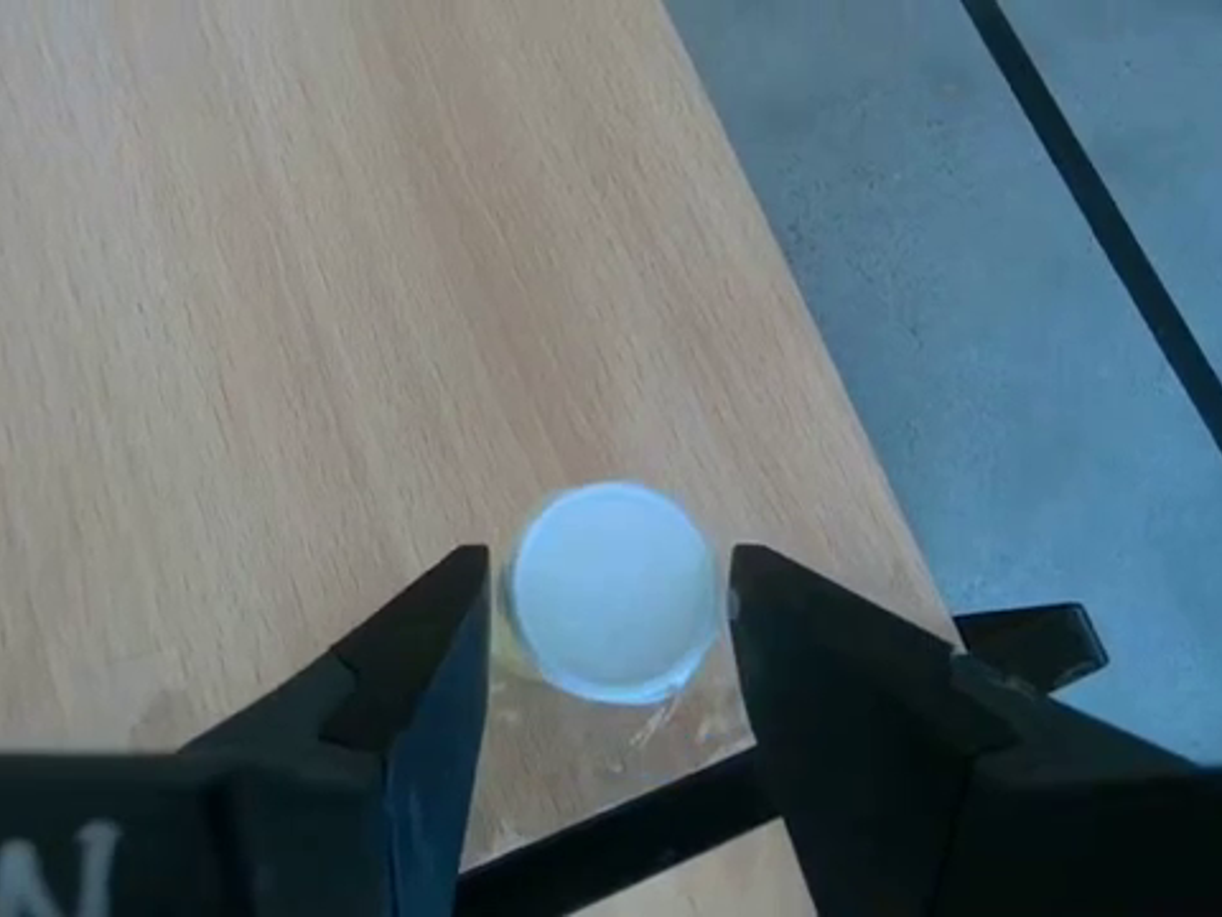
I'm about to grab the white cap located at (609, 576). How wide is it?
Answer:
Approximately 2.6 cm.
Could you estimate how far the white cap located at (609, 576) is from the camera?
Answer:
Approximately 10.1 cm.
